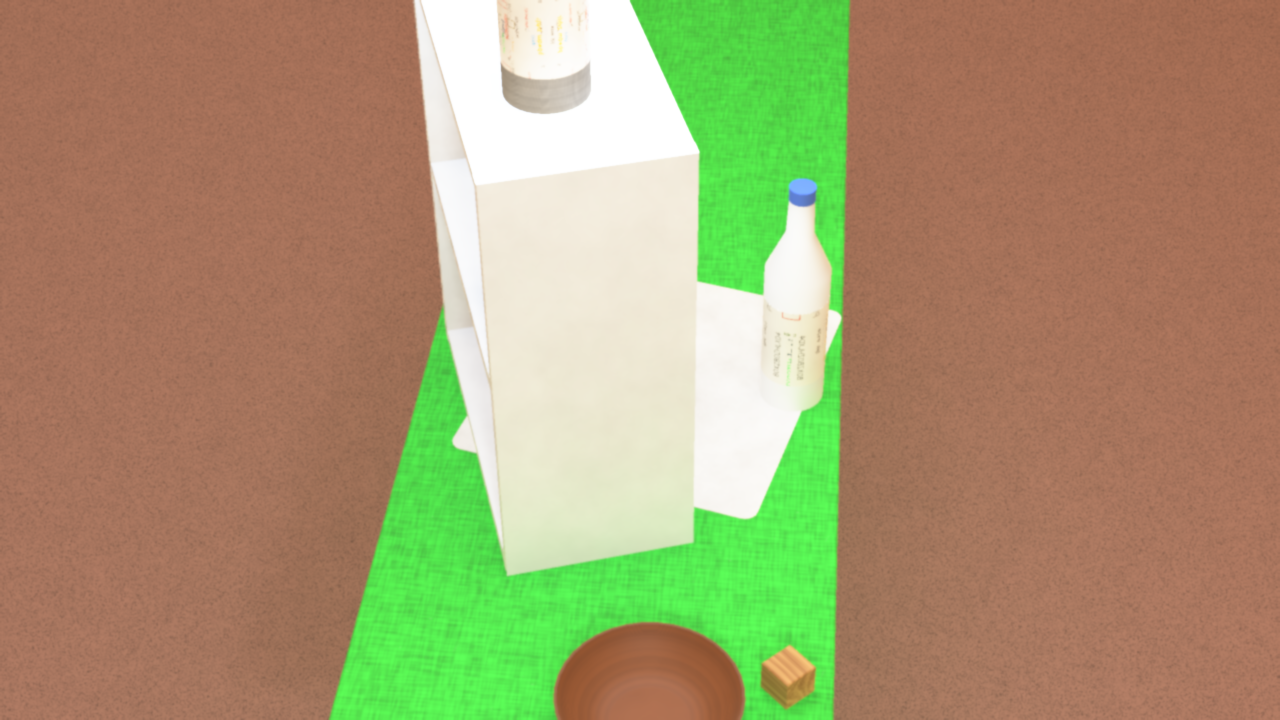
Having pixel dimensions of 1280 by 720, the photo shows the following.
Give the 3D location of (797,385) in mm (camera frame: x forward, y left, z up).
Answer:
(2238, -185, -30)

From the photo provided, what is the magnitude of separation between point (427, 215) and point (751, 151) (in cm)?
119.7

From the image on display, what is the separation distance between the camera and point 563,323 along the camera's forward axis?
1858 mm

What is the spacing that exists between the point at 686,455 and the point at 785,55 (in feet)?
3.40

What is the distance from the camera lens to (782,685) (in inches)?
75.20

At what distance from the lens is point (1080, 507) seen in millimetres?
3107

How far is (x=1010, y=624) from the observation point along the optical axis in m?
2.92

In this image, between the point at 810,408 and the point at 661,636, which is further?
the point at 810,408

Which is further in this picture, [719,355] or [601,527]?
[719,355]

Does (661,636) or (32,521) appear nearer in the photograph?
(661,636)

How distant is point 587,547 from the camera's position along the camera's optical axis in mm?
2070

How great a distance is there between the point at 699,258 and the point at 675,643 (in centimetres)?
68.3

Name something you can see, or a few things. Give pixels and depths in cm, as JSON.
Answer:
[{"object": "cube", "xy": [788, 677], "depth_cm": 191.0}]

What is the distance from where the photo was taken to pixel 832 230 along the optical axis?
99.89 inches

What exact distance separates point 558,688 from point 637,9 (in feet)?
4.56

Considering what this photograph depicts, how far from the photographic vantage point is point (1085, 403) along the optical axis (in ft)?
10.82

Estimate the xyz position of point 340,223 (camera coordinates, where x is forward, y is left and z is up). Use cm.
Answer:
(371.1, 58.4, 26.6)

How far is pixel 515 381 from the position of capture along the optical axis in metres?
1.89
